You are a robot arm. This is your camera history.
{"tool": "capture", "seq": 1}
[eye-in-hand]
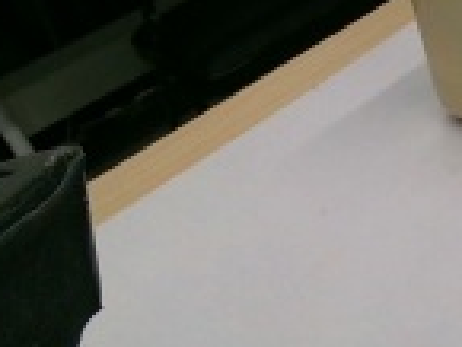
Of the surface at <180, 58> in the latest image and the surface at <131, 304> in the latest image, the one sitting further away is the surface at <180, 58> in the latest image.
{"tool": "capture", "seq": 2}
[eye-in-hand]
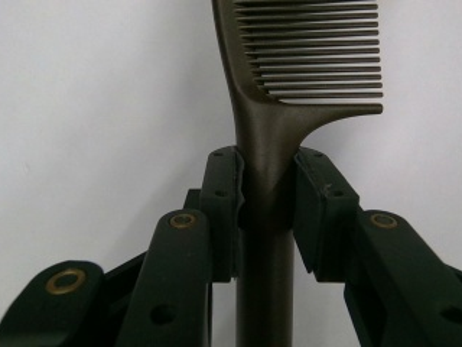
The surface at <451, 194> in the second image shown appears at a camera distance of 12.8 centimeters.
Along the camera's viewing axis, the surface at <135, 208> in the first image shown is 39.3 centimeters out.
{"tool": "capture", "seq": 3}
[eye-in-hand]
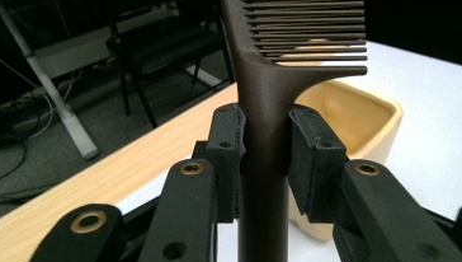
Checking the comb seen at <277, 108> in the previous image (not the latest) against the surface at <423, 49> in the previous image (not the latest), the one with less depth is the comb seen at <277, 108> in the previous image (not the latest).
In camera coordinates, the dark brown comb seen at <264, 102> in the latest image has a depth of 9.4 centimeters.
